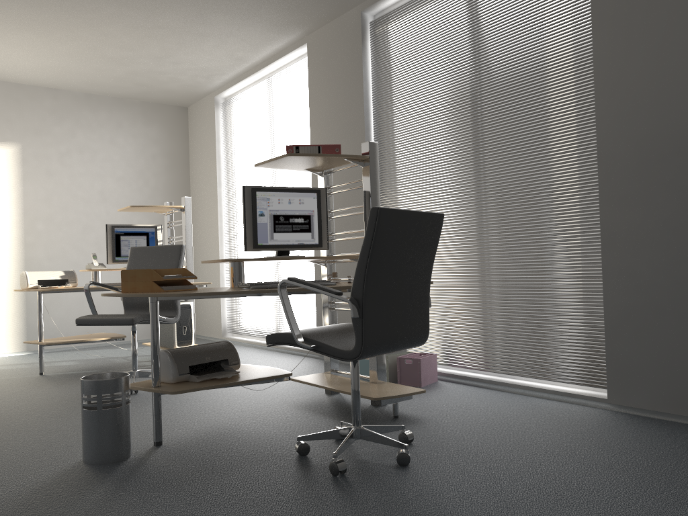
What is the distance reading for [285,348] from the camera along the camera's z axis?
234 inches

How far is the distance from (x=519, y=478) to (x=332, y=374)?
5.74 feet

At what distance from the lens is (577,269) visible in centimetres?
347

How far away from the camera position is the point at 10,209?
6501mm

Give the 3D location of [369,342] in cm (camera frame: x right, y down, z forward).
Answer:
(10, 33, 231)

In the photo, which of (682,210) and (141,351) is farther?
(141,351)

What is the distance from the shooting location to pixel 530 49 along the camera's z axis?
370cm

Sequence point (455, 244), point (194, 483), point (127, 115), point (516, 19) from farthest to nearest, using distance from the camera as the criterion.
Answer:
point (127, 115) > point (455, 244) > point (516, 19) > point (194, 483)

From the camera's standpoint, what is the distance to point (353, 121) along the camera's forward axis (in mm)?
5015

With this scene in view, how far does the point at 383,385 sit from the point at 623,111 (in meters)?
1.98

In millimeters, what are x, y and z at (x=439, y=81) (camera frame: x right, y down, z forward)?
(690, -1280, 4324)

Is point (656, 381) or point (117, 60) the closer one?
point (656, 381)

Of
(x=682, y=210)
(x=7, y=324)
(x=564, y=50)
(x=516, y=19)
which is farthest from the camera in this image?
(x=7, y=324)

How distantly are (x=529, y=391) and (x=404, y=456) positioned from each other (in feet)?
4.95

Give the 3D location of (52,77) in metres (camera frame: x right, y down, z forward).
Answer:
(-3.16, -1.95, 6.45)

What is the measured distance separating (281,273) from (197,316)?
1.88 m

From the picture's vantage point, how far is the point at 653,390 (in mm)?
3066

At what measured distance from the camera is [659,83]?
3018 millimetres

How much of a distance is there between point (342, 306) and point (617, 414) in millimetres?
2528

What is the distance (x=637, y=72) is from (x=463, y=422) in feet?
6.68

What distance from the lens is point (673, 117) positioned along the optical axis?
2966 millimetres

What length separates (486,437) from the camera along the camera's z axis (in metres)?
2.80

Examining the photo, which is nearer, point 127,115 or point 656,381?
point 656,381
